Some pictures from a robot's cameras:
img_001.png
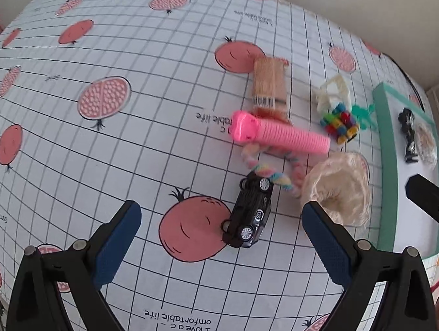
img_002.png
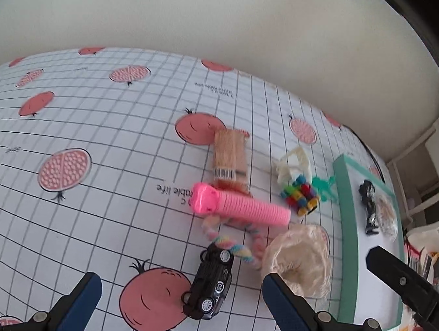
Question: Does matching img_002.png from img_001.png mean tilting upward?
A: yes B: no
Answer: A

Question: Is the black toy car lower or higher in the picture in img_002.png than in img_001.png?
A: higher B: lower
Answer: B

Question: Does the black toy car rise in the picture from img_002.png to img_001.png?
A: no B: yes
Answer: B

